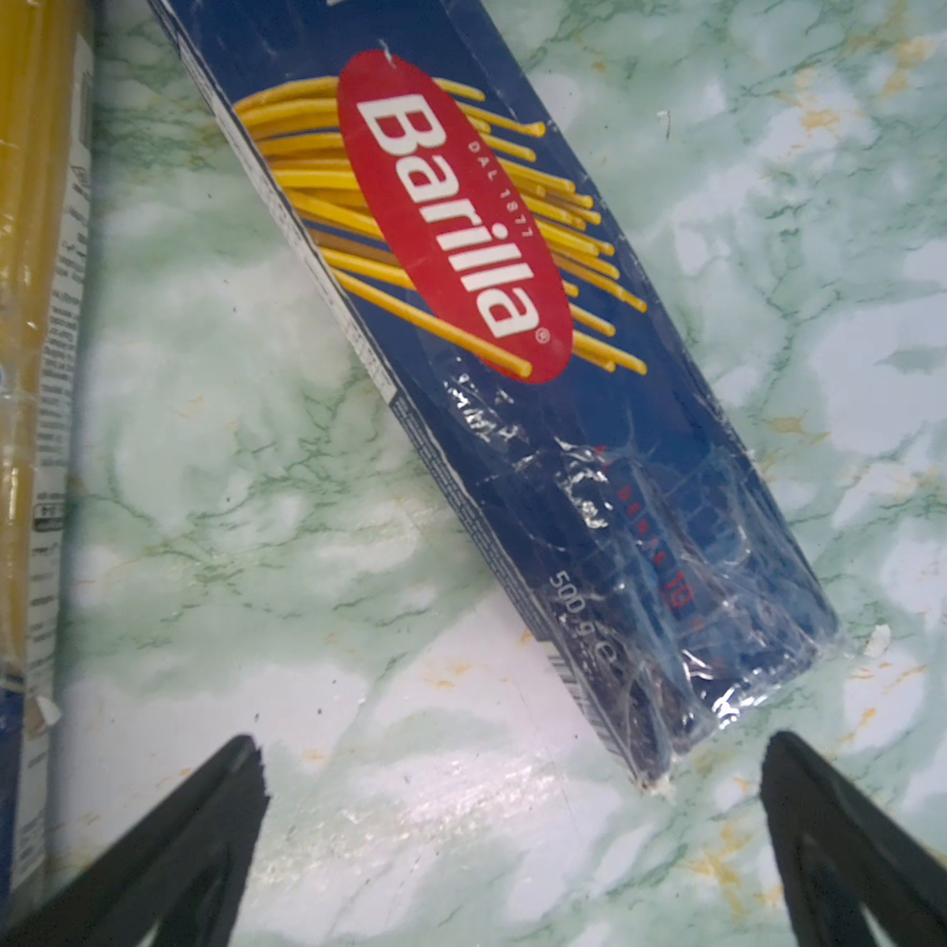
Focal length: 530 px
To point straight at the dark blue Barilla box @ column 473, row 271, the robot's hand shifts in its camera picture up.
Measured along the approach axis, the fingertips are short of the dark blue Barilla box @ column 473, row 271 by 6 cm.
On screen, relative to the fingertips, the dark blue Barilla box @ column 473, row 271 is higher.
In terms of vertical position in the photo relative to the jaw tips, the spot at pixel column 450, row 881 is further down.
